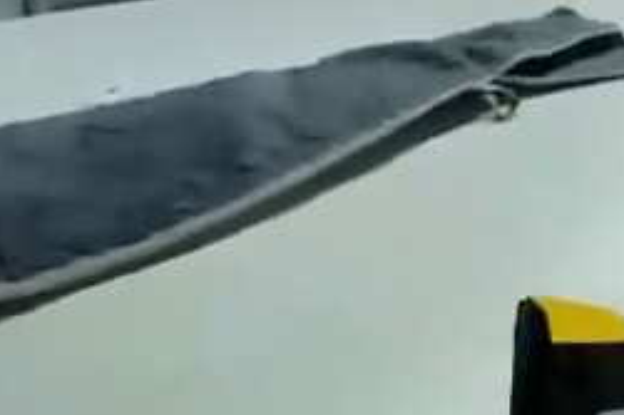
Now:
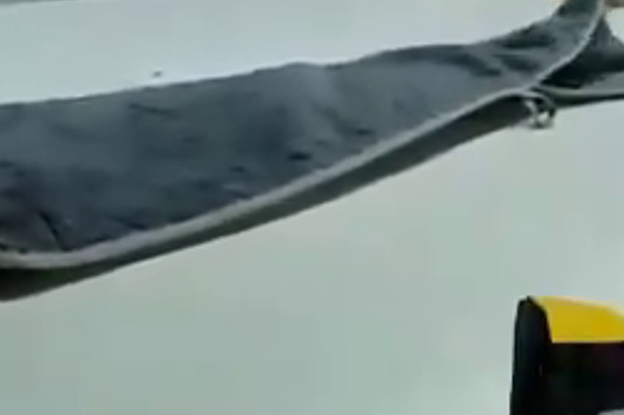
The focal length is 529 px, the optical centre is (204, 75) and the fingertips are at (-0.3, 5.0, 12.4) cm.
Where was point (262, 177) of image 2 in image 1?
[212, 192]
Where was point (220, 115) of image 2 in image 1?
[171, 130]
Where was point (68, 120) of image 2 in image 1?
[20, 145]
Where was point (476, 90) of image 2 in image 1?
[436, 86]
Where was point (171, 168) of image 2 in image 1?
[122, 188]
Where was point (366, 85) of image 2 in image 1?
[323, 89]
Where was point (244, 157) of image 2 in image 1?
[196, 172]
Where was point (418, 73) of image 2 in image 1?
[378, 72]
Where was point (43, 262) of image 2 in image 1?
out of view
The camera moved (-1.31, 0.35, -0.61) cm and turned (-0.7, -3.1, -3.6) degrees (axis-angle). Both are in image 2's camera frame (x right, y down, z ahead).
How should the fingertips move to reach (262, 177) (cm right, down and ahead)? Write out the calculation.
In image 1: (212, 192)
Lens distortion: small
With the camera's turn undone = (212, 192) rotated by (0.7, 3.1, 3.6) degrees = (233, 187)
Parallax in x = 233 - 262 = -29 px
Pixels from centre = 233 - 204 = 29 px
Depth = (focal length * move right - pixels from centre * move ahead) / parallax = (529 * (-1.31) - 29 * (-0.61)) / (-29) = (-692.99 - (-17.69)) / (-29) = -675.3 / (-29) = 23.3 cm
Right of the camera = (x - centre x) * depth / focal length = (262 - 204) * 23.3 / 529 = 2.6 cm
Down from the camera = (y - centre y) * depth / focal length = (177 - 75) * 23.3 / 529 = 4.5 cm
From the fingertips = (right, down, depth) - fingertips = (2.6, 4.5, 23.3) - (-0.3, 5.0, 12.4) = (2.9, -0.5, 10.9) cm
If I closed now, would that point be between the fingertips? no
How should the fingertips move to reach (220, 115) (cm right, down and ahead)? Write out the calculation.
In image 1: (171, 130)
Lens distortion: small
With the camera's turn undone = (171, 130) rotated by (0.7, 3.1, 3.6) degrees = (196, 122)
Parallax in x = 196 - 220 = -24 px
Pixels from centre = 196 - 204 = -8 px
Depth = (focal length * move right - pixels from centre * move ahead) / parallax = (529 * (-1.31) - (-8) * (-0.61)) / (-24) = (-692.99 - 4.88) / (-24) = -697.87 / (-24) = 29.1 cm
Right of the camera = (x - centre x) * depth / focal length = (220 - 204) * 29.1 / 529 = 0.9 cm
Down from the camera = (y - centre y) * depth / focal length = (115 - 75) * 29.1 / 529 = 2.2 cm
From the fingertips = (right, down, depth) - fingertips = (0.9, 2.2, 29.1) - (-0.3, 5.0, 12.4) = (1.2, -2.8, 16.7) cm
If I closed now, would that point be between the fingertips? no
